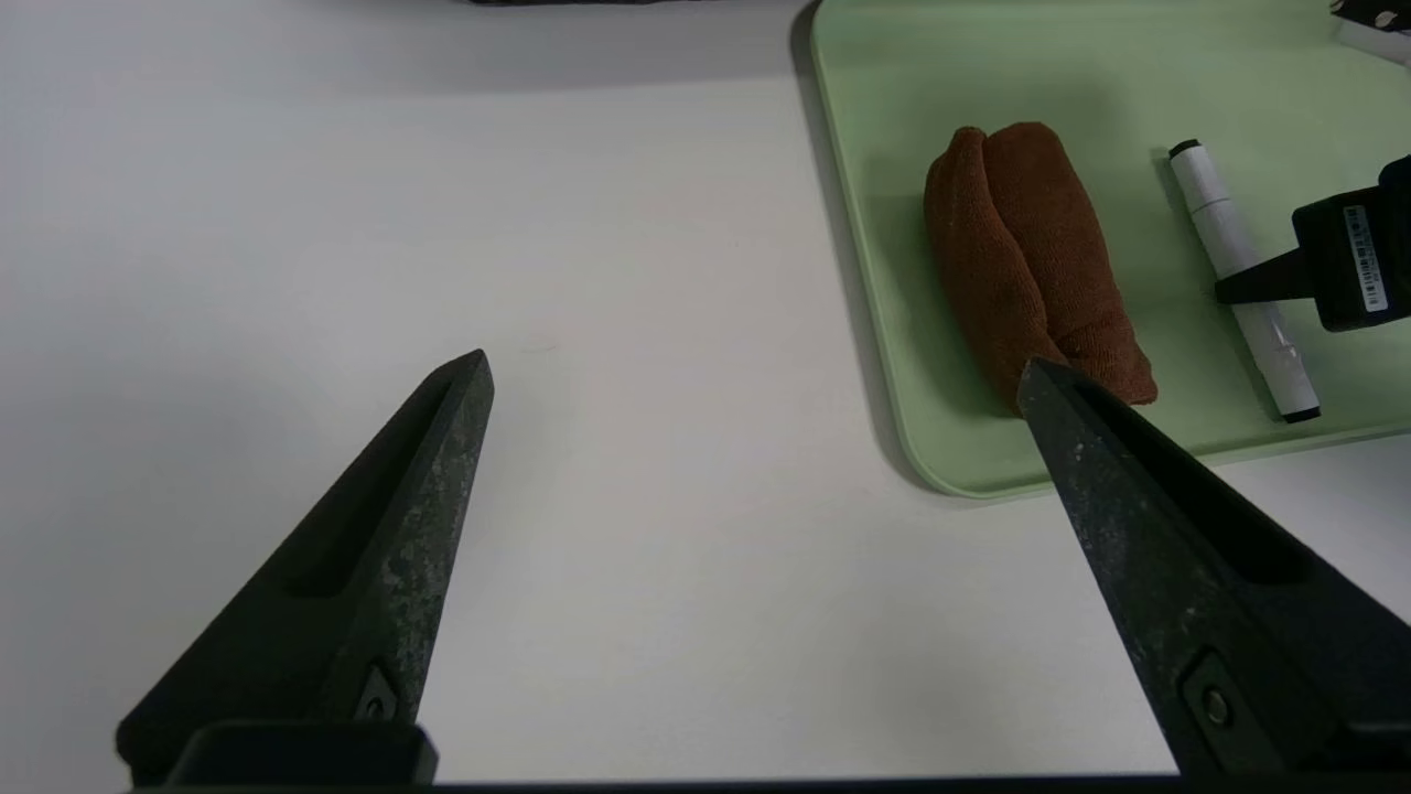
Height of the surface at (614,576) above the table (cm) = 0
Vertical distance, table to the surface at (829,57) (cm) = 0
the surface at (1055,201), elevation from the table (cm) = 6
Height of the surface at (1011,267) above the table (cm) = 6
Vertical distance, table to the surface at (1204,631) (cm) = 23
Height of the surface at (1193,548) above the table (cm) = 23
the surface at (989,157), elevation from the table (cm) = 5
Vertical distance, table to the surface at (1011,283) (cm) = 6
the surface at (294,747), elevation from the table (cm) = 23
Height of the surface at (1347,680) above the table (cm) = 24
